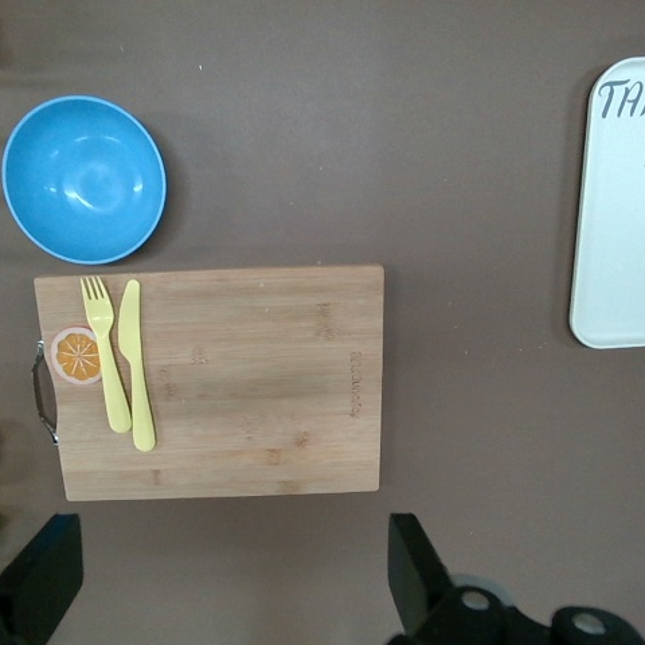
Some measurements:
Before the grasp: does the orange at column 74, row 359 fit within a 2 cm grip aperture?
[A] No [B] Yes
A
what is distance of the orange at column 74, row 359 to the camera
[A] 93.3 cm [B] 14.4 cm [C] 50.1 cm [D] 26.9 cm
C
